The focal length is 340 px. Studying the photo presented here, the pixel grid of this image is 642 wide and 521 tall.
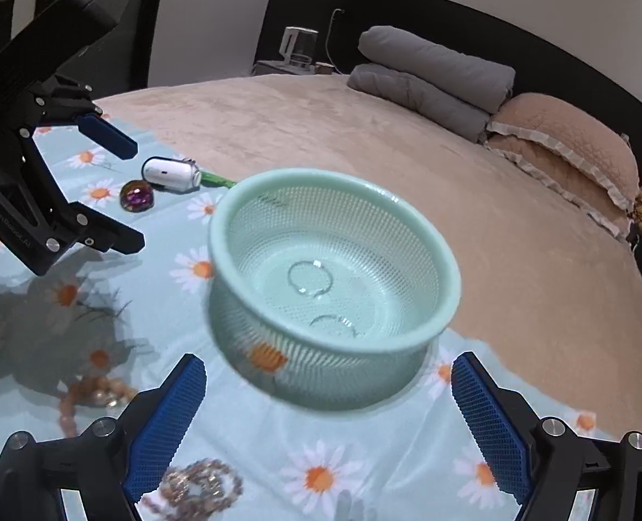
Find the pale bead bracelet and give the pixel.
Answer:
(201, 487)

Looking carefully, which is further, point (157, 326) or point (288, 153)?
point (288, 153)

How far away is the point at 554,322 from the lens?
1.273 ft

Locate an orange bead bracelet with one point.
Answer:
(95, 393)

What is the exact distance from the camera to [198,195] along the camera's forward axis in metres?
0.393

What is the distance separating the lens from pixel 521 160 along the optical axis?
3.589 feet

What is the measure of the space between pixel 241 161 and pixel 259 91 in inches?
20.16

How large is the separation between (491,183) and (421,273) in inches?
24.06

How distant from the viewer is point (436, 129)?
1104 mm

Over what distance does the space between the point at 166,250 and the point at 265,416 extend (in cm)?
18.8

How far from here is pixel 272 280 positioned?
1.047 ft

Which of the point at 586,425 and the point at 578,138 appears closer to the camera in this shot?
the point at 586,425

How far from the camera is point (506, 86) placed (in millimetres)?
1017

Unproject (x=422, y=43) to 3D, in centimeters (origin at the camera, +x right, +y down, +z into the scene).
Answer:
(39.9, -86.7, 111.2)

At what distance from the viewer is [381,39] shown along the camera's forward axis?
3.823ft

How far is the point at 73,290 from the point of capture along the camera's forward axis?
9.56 inches

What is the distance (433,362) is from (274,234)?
0.655 feet

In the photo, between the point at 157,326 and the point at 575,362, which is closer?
the point at 157,326

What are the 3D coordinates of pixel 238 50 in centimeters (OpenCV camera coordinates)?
(-55.8, -141.9, 193.7)
